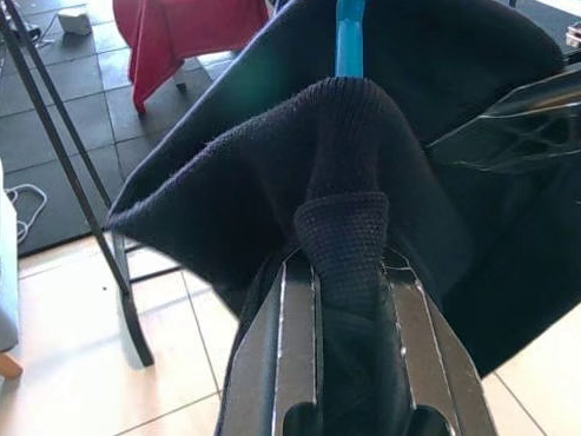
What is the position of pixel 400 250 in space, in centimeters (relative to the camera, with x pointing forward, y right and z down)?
(8.9, 2.1, 0.6)

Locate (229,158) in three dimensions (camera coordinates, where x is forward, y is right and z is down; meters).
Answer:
(0.103, -0.013, -0.013)

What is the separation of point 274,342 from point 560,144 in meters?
0.10

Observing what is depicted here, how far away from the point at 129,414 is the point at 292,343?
3.467 ft

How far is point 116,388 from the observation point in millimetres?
1040

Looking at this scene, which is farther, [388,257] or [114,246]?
[114,246]

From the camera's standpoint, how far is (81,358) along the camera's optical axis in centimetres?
109.2

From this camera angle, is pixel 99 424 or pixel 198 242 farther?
pixel 99 424

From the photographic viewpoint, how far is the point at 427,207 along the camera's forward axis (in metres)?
0.11

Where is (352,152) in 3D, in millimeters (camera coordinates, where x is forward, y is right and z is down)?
(85, 11, -12)

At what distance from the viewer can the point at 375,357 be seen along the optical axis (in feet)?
0.26

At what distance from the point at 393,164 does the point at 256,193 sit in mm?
30

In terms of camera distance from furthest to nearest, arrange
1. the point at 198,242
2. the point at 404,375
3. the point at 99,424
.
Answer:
1. the point at 99,424
2. the point at 198,242
3. the point at 404,375

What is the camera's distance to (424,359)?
0.07m

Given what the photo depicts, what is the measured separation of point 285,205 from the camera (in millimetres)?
99

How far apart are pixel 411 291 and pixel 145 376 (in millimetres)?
1084

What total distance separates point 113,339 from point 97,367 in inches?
2.74

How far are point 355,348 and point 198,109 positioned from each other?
90 millimetres

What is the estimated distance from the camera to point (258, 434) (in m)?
0.06

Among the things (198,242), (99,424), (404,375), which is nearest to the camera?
(404,375)

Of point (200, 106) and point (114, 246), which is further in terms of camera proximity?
point (114, 246)

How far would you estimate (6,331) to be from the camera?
96.5 centimetres

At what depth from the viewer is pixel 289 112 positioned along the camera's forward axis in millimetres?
92
